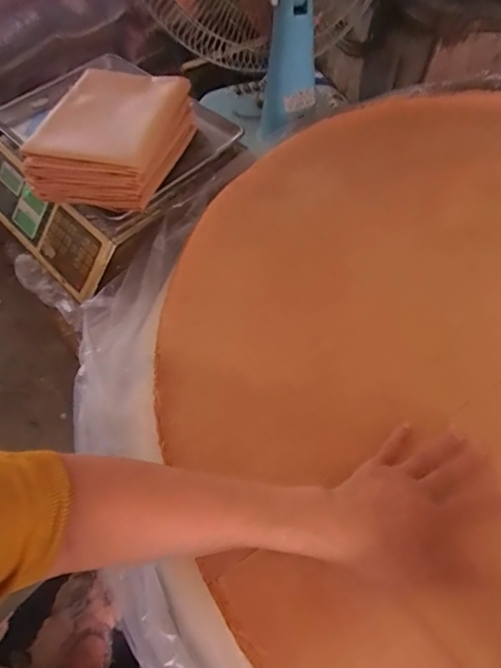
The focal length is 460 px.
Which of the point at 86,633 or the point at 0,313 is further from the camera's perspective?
the point at 0,313

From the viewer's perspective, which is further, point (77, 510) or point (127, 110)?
point (127, 110)

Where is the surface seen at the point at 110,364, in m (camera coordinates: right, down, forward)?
(-0.159, 0.035, 0.528)

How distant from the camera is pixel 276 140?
26.58 inches

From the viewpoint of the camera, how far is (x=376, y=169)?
60.3 centimetres

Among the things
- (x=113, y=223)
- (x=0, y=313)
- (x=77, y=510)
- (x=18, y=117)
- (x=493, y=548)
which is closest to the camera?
(x=77, y=510)

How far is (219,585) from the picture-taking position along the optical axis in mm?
366

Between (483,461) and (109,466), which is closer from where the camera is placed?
(109,466)

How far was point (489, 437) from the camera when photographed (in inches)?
17.20

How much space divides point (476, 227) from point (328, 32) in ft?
1.383

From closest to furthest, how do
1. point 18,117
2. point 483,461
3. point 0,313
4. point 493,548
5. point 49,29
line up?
1. point 493,548
2. point 483,461
3. point 18,117
4. point 0,313
5. point 49,29

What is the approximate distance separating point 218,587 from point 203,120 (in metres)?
0.568

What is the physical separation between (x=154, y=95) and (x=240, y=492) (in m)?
0.514

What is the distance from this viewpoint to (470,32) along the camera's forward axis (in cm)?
68.5

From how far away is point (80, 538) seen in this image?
1.056 feet

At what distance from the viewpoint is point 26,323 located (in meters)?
1.161

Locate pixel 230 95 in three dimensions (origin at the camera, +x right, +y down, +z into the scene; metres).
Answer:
(-0.037, -0.433, 0.842)

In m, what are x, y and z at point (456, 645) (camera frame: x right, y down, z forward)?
(0.145, 0.219, 0.327)

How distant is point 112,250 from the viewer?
59.6cm

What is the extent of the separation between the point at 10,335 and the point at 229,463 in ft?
3.149

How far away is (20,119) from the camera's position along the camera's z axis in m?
0.722

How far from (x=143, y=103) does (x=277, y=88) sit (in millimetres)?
195

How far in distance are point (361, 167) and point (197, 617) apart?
1.765 feet
